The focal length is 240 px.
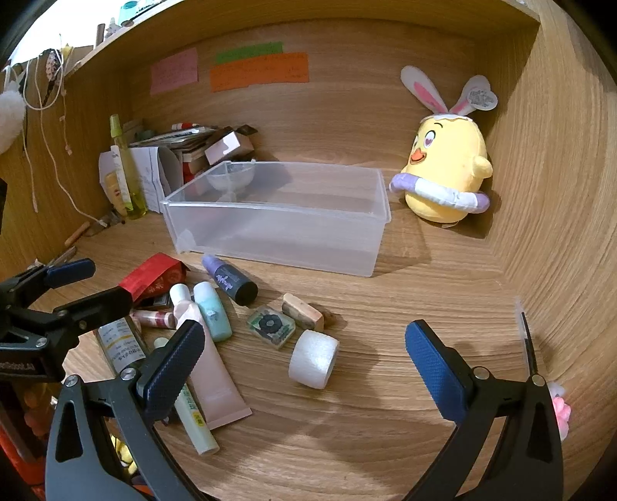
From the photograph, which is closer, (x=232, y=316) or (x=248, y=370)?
(x=248, y=370)

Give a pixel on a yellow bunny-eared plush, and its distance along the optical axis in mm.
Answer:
[447,181], 265 mm

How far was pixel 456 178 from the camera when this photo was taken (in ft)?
0.850

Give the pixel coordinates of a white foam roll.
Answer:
(313, 363)

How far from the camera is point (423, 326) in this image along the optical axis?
0.312 feet

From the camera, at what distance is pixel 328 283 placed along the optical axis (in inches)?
9.76

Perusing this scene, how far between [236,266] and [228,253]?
2.2cm

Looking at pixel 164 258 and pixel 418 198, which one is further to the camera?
pixel 418 198

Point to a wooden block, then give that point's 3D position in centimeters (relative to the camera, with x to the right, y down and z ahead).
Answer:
(303, 311), at (0.0, 4.4, 18.9)

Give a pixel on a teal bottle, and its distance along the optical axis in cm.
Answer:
(212, 310), 20.1 cm

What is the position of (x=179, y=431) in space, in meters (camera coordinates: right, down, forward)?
(-0.090, 0.127, 0.120)

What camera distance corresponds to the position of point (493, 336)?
0.173 m

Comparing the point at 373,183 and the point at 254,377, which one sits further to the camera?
the point at 373,183

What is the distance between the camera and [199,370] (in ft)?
0.511

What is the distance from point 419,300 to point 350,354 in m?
0.098

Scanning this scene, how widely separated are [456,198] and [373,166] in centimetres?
21.6

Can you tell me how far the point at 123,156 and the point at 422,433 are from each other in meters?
0.560

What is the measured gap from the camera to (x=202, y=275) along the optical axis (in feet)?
0.853

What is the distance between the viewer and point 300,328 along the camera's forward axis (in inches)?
7.94

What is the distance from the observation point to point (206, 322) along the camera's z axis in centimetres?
19.1

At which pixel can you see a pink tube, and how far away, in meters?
(212, 366), 0.160 meters

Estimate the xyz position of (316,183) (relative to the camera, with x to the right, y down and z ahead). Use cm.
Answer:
(1.9, -11.3, 35.7)

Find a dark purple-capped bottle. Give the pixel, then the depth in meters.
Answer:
(231,279), 0.216 meters
